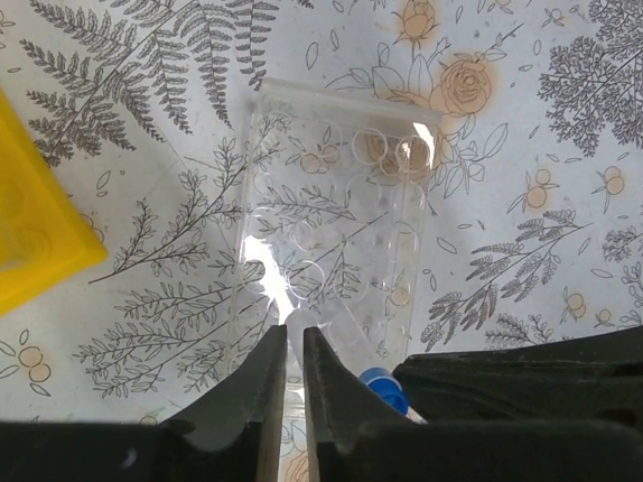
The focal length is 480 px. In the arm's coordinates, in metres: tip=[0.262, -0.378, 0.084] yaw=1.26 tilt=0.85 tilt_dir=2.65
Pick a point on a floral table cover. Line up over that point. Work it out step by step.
Floral table cover: at (602, 207)
Spot straight below the gripper: (263, 308)
Offset right in the picture ≈ 0.180 m
Offset up in the picture ≈ 0.051 m
Picture right, in the arm's axes = (cos(yaw), sin(yaw)) = (cos(1.26), sin(1.26)) = (0.306, 0.952)
Picture up, in the arm's axes = (-sin(yaw), cos(yaw)) = (-0.952, 0.306)
Move = offset right × picture right + offset up × picture up = 0.180 × (0.306, 0.952) + 0.051 × (-0.952, 0.306) = (0.007, 0.187) m
Goal = tip + move = (0.262, -0.378) + (0.007, 0.187) = (0.269, -0.191) m
Distance to move = √(0.007² + 0.187²) = 0.187 m
Lined up already (within 0.02 m)? 0.187 ≥ 0.02, so no
